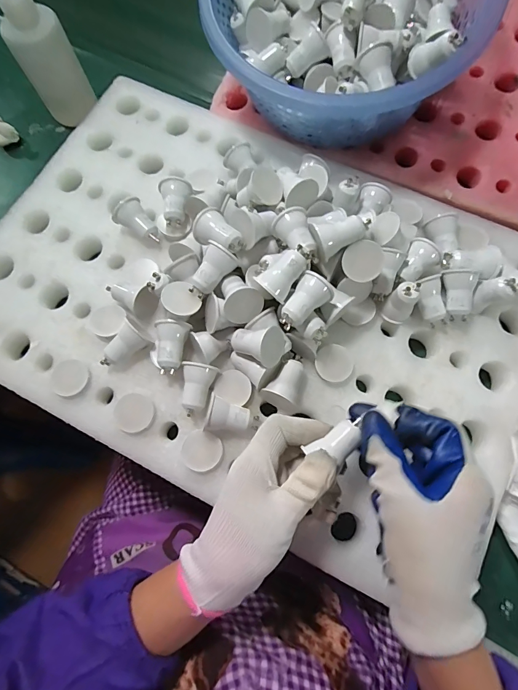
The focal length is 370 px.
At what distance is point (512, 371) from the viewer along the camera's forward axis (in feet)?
1.127

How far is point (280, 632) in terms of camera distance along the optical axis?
0.975 ft

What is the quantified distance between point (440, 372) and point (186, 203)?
11.78 inches

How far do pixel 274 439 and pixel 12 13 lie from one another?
48.6 cm

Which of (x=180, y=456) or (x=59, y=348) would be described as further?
(x=59, y=348)

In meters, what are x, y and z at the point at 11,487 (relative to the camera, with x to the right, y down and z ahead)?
(-0.707, 0.407, 1.055)

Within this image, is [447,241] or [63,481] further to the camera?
[63,481]

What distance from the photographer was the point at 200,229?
1.079ft

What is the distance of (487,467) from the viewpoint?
32.6 centimetres

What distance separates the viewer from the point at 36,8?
1.249 ft

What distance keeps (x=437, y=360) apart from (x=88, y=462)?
1.079 metres

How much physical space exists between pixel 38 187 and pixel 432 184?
44.0 cm

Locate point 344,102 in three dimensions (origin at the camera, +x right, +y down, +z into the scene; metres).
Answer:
(0.079, -0.225, 0.341)

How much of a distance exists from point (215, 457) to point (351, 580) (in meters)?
0.147

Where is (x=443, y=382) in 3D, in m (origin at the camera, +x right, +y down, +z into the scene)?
(0.171, 0.035, 0.342)

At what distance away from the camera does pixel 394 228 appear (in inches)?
13.06

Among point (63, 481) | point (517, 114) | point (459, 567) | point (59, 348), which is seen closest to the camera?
point (459, 567)

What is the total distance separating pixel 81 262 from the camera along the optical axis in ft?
1.272

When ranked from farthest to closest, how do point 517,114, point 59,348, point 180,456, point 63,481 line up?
point 63,481 → point 517,114 → point 59,348 → point 180,456

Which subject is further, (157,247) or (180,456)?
(157,247)

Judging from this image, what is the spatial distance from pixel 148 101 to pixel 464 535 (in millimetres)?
534

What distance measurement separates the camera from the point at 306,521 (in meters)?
0.308

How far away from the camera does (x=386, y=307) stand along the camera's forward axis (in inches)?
13.80
